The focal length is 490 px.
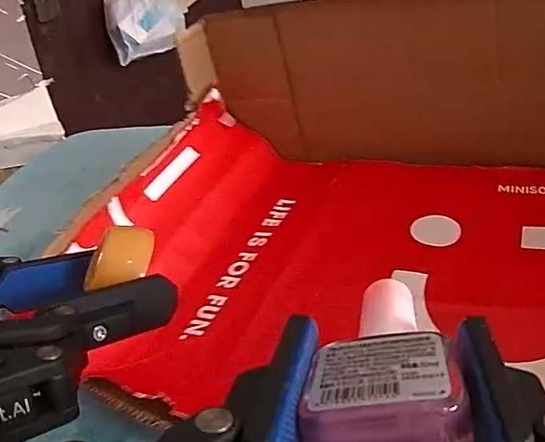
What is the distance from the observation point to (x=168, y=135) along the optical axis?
371 mm

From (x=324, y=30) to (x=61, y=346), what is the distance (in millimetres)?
289

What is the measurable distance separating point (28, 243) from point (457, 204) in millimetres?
393

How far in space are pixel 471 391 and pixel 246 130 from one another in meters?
0.358

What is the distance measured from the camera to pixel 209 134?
0.406 metres

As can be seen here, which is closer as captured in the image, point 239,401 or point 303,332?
point 239,401

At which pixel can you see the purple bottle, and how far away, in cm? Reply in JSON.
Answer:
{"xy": [384, 403], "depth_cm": 8.9}

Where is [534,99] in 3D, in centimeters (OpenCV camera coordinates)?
(17.5, -8.3, 29.1)

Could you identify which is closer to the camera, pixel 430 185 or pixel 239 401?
pixel 239 401

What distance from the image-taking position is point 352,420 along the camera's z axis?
8.9 cm

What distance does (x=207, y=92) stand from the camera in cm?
40.3

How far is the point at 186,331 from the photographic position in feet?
0.948

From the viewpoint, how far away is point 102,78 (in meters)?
1.046

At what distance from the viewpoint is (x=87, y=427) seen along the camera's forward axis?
9.80 inches

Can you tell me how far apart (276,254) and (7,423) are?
0.239 meters

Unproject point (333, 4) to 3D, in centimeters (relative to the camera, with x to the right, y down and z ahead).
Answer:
(3.8, -15.3, 32.2)

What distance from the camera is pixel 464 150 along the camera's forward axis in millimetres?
340

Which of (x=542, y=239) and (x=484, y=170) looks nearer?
(x=542, y=239)
